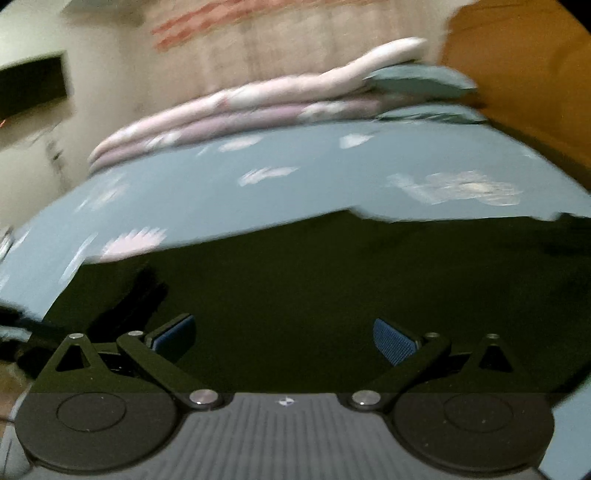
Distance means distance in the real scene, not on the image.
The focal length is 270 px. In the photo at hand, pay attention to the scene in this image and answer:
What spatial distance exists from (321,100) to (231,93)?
37.0 cm

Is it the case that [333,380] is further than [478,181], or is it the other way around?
[478,181]

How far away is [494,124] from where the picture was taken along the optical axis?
609mm

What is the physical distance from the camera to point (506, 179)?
331 mm

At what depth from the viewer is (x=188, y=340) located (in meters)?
0.12

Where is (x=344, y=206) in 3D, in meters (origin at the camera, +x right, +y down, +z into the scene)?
(0.074, -0.061, 0.345)

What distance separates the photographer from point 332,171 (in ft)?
1.47

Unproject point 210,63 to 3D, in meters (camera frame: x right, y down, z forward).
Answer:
(-0.696, -1.732, 2.005)

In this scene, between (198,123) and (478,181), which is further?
(198,123)

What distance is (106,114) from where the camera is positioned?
5.925 ft

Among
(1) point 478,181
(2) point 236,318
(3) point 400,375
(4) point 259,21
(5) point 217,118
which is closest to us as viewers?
(3) point 400,375

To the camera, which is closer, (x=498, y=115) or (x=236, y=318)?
(x=236, y=318)

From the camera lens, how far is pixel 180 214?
1.415 ft

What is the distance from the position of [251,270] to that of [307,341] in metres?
0.10

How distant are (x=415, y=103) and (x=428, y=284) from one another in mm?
911

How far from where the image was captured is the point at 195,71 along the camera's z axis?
2.07 meters

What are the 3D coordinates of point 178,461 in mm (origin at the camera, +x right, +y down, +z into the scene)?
(-18, 34, 33)

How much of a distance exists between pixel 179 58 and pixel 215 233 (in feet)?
8.58

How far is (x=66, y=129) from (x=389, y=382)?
2.39 meters

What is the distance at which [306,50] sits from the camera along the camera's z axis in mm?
1828

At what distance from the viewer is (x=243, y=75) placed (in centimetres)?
204.7

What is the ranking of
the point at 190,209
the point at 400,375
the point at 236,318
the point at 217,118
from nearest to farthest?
the point at 400,375 < the point at 236,318 < the point at 190,209 < the point at 217,118

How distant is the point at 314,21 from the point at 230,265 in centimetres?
237.2
